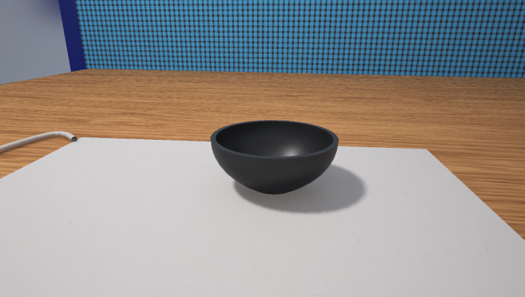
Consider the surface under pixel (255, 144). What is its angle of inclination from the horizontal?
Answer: 57°
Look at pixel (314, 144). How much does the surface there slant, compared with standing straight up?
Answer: 23°
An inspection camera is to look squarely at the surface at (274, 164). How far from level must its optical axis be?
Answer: 5°
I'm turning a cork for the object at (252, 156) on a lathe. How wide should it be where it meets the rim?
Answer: 84 mm
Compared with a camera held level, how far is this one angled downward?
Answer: 19°
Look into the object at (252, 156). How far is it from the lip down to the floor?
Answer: 35 mm
